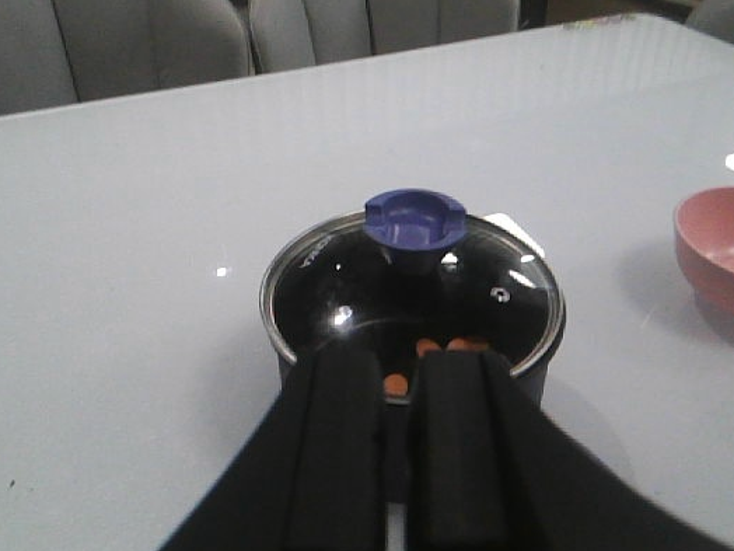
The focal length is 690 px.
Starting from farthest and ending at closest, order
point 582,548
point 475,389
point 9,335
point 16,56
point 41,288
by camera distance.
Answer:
point 16,56 > point 41,288 > point 9,335 > point 475,389 > point 582,548

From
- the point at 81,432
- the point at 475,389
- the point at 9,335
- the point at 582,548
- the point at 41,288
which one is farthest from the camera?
the point at 41,288

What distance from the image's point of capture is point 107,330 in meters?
0.516

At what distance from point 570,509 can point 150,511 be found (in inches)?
14.51

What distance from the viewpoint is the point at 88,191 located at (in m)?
0.676

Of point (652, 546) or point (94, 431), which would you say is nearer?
point (652, 546)

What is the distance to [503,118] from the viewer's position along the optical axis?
0.792m

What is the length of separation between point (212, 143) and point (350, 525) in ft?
2.354

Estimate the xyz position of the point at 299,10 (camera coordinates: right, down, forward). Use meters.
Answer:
(-0.113, -0.441, 1.131)

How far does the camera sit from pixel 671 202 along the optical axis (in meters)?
0.639

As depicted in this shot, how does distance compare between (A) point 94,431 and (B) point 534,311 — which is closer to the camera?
(B) point 534,311

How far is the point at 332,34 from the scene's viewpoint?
118.8cm

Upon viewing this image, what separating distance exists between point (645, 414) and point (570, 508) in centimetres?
40.1

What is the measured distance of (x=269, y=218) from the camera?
0.632 metres

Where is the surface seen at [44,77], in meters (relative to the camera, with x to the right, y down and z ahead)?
(-0.487, -0.299, 1.053)

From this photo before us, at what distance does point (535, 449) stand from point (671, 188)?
647 millimetres

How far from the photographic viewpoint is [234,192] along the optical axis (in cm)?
66.9

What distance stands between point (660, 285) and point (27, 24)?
3.116 feet

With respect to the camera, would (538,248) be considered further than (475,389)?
Yes

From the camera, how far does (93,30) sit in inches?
41.59

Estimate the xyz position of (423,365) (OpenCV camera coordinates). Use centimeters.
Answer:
(0.9, 1.4, 11.1)

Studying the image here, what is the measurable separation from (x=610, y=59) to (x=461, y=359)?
93.6cm

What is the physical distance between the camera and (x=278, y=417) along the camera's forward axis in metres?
0.097
